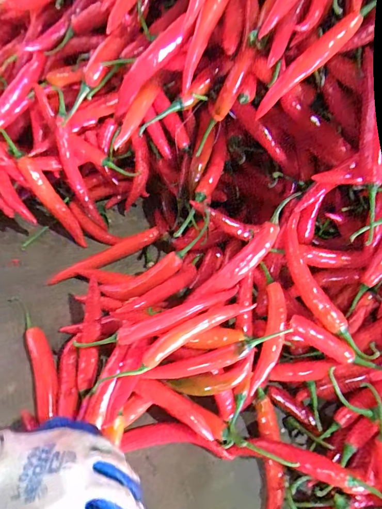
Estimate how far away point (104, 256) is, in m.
0.447
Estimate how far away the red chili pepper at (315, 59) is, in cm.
31.8
